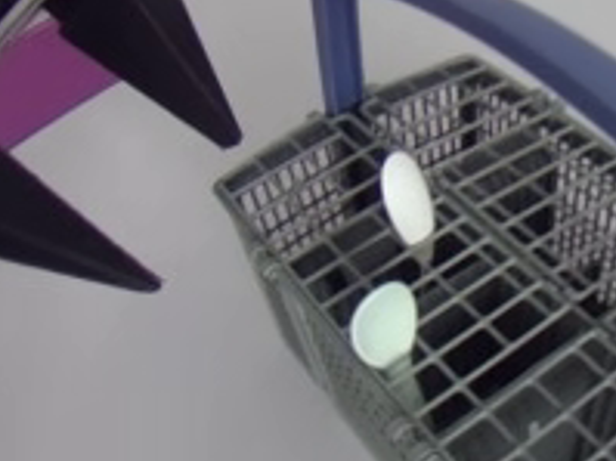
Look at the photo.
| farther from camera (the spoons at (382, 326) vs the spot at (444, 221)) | the spot at (444, 221) |
